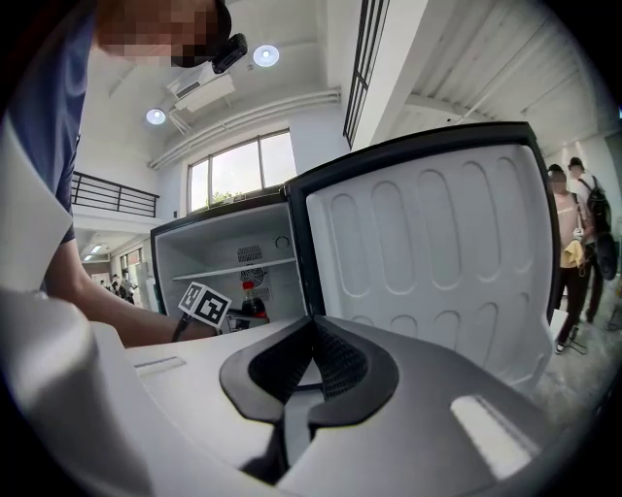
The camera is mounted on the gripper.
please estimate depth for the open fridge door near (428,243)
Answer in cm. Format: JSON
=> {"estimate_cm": 15.0}
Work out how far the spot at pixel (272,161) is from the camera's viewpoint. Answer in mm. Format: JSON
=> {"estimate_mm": 3491}
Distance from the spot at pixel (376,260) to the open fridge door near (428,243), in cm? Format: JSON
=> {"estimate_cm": 6.8}
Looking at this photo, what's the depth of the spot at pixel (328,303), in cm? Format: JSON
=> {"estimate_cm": 20.8}
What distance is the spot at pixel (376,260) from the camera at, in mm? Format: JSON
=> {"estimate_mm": 183}
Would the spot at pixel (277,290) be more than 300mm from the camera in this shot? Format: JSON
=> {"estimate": true}
